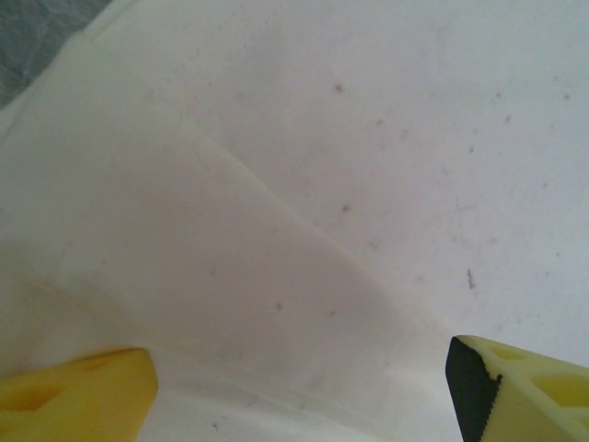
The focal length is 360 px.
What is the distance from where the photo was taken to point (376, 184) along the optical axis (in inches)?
4.31

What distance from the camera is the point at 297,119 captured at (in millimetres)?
96

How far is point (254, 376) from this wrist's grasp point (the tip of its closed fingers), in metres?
0.017

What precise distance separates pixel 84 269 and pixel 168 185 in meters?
0.027

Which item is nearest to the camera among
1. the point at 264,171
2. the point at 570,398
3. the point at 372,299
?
the point at 570,398

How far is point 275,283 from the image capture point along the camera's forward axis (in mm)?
102

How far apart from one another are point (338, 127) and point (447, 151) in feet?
0.136

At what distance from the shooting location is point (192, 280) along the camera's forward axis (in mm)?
92

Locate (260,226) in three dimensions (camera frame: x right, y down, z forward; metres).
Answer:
(-0.008, 0.001, 0.098)

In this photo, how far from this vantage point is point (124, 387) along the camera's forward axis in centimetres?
8.4

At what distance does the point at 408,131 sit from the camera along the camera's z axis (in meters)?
0.110

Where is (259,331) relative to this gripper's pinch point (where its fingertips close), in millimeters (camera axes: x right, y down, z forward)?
(-10, -4, 8)

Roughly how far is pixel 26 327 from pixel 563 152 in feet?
0.599

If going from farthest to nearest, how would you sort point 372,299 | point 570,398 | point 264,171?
point 372,299, point 264,171, point 570,398

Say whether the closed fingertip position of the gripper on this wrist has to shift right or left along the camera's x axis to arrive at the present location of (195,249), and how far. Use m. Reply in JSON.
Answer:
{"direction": "left", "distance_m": 0.025}

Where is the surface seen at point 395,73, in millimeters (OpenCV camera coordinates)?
(30, -43, 104)

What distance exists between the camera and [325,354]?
0.113m

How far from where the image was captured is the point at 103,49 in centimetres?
7.6

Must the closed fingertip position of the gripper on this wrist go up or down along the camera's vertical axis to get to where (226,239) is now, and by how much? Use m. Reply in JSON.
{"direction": "up", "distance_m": 0.030}

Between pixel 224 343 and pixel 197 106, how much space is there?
0.061 m

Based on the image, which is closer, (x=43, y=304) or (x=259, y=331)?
(x=43, y=304)

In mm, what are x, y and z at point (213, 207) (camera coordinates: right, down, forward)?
(-19, -4, 92)

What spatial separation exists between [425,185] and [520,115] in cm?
4.6

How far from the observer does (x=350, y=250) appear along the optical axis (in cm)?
11.0

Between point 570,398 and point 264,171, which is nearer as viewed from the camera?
point 570,398

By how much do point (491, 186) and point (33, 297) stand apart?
14.1cm

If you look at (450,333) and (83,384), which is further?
(450,333)
